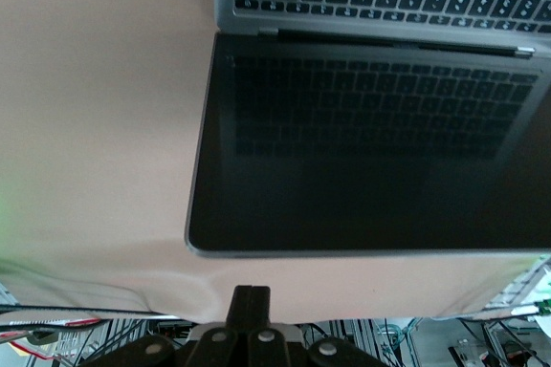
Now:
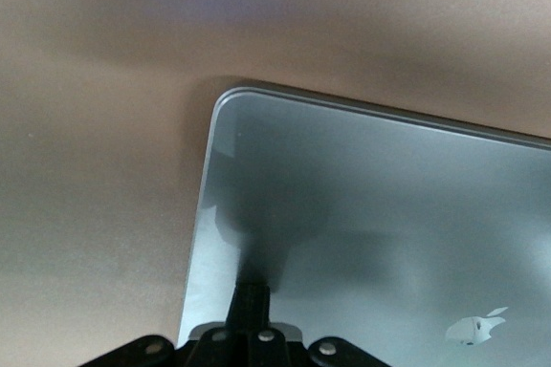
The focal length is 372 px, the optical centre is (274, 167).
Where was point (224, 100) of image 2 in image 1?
out of view
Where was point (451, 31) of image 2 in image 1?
out of view
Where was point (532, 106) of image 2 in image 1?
out of view
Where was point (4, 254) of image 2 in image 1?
out of view
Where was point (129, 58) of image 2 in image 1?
out of view
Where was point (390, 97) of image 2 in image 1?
out of view
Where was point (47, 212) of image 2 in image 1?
out of view
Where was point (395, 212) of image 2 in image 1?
out of view
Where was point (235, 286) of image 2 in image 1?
on the gripper
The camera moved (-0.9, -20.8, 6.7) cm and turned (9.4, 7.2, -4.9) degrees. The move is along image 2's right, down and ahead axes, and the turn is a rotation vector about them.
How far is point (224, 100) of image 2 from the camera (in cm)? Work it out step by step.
Match in image 1: out of view, so can't triangulate
Estimated depth ~ 11.6 cm
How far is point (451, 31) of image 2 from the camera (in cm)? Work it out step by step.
Match in image 1: out of view, so can't triangulate
Estimated depth ~ 11.4 cm
